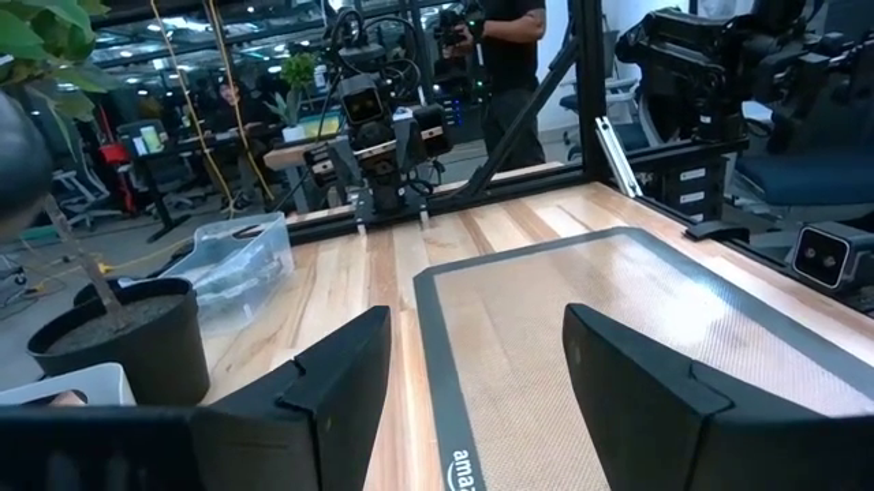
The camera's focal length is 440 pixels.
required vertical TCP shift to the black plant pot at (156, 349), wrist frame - 141 millimeters down.
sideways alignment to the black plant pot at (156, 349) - 239 millimeters left.
